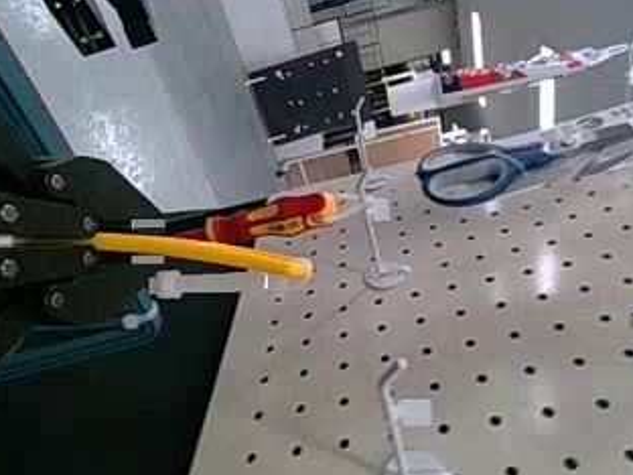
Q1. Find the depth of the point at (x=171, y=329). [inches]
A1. 16.6 inches.

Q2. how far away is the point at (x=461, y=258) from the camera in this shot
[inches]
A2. Somewhere near 14.1 inches.

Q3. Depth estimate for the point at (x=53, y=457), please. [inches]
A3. Roughly 13.0 inches from the viewpoint.

